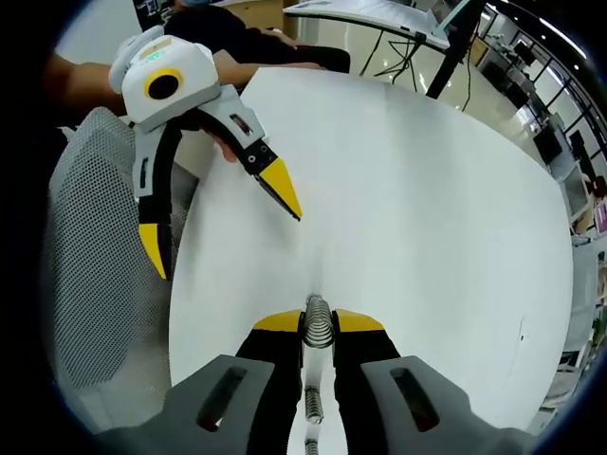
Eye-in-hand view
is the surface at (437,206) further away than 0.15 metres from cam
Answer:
Yes
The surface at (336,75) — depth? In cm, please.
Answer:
30.4 centimetres.
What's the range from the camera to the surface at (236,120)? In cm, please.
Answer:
Looks like 13.7 centimetres.
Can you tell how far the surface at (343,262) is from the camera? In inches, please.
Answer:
7.9 inches, roughly.
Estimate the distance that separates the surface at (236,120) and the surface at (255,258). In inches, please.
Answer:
Roughly 5.3 inches.
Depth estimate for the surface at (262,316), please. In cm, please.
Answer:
It's about 18.3 centimetres away.
